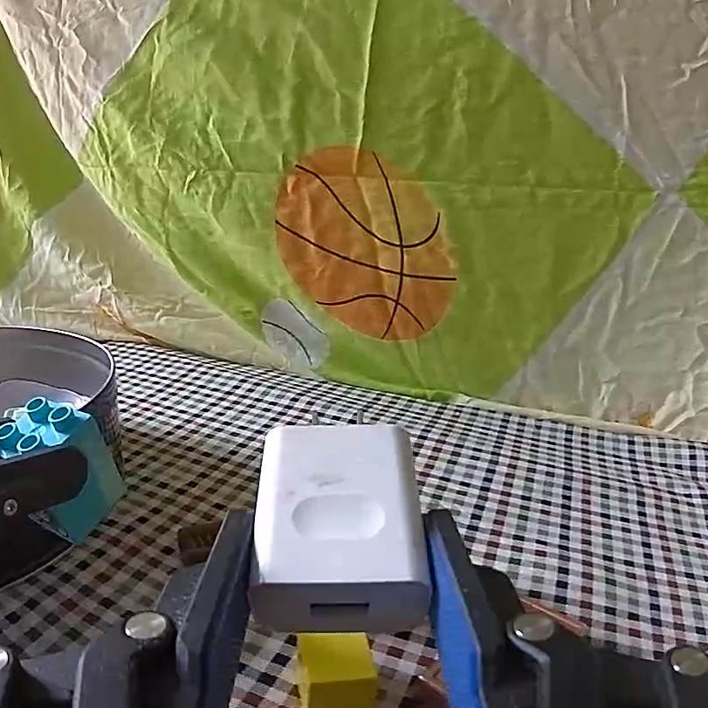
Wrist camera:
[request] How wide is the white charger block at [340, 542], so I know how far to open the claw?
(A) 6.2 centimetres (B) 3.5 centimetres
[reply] (B)
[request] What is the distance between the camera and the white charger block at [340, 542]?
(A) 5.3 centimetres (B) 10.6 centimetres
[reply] (B)
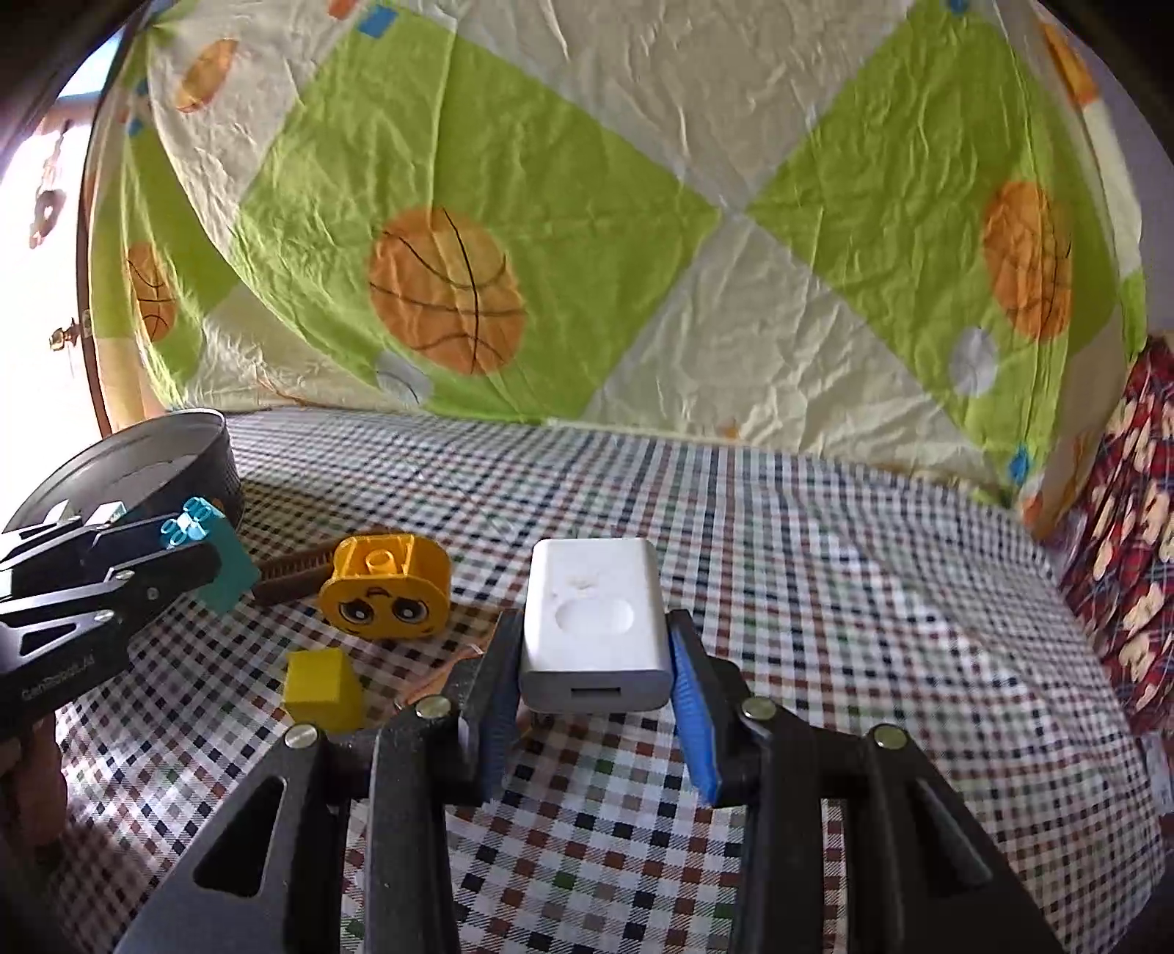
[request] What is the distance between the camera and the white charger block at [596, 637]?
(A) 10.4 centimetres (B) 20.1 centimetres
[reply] (A)
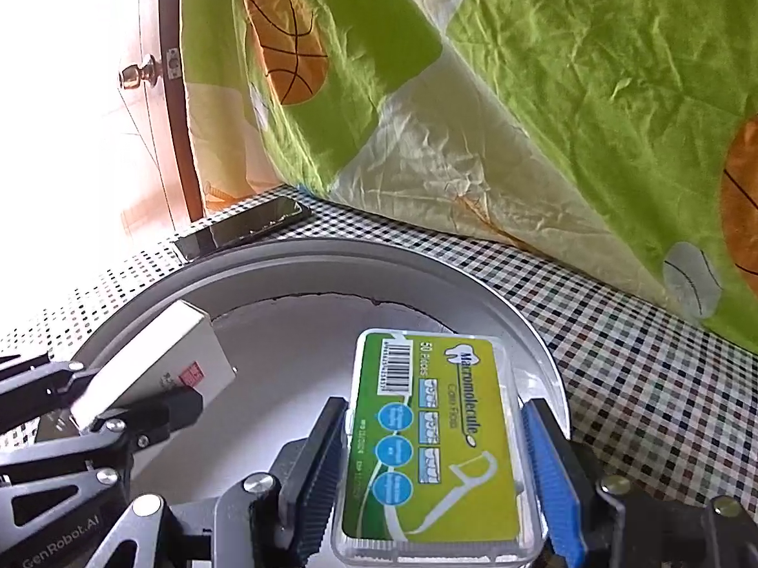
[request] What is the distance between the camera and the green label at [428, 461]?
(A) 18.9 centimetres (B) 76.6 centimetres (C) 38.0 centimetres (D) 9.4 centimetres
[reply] (D)
